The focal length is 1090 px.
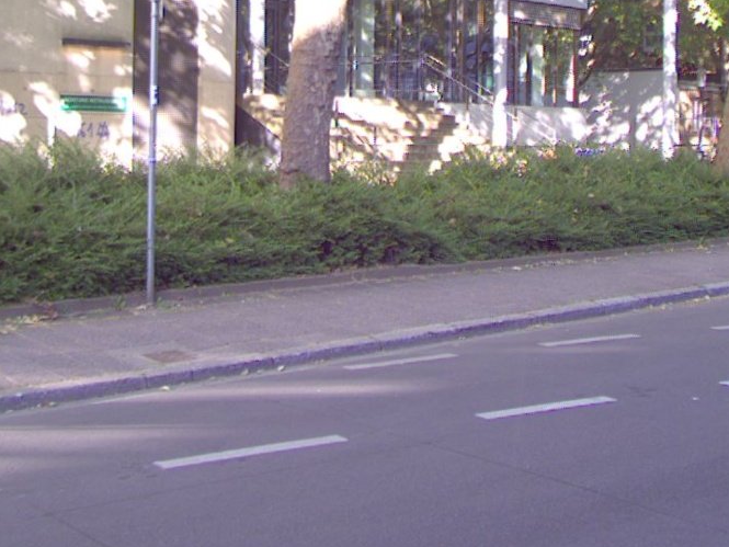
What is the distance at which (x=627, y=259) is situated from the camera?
44.0ft

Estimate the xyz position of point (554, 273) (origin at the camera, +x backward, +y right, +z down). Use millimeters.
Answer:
(-12013, 2037, -19)

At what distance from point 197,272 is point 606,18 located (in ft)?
124

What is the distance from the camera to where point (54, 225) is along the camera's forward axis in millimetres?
9185

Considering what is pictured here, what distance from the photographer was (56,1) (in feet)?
55.7

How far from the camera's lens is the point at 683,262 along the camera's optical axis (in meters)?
13.5

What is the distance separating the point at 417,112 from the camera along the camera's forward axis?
23.0m

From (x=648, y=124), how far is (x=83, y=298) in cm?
3762

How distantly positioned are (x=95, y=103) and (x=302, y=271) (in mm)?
8425

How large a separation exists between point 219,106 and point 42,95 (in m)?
3.56

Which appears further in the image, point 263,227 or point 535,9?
point 535,9

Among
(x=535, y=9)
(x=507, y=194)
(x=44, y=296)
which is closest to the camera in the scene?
(x=44, y=296)

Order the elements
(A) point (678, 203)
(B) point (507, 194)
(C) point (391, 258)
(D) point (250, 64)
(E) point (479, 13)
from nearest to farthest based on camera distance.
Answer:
(C) point (391, 258)
(B) point (507, 194)
(A) point (678, 203)
(D) point (250, 64)
(E) point (479, 13)

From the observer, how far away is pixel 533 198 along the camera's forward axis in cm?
1358

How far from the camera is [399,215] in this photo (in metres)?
11.6

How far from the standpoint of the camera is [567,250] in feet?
43.9

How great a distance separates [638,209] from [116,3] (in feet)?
29.7

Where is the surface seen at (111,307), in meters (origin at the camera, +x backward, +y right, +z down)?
(-8.98, -2.10, 0.27)

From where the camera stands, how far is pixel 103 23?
57.7 feet

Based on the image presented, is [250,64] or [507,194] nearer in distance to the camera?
[507,194]

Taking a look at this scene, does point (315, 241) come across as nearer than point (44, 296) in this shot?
No

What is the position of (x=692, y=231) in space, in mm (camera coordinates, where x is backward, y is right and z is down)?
(-15471, 4540, -589)

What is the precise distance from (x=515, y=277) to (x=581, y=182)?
4002 mm
